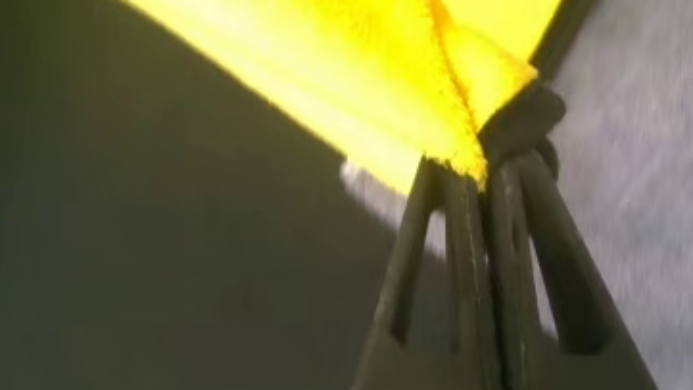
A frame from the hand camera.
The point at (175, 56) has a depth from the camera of 24.2 cm.
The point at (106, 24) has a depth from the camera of 24.3 cm.
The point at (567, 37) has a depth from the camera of 20.6 cm.
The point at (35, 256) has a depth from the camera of 27.4 cm.
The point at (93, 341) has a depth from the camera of 28.1 cm.
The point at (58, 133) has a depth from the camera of 25.8 cm.
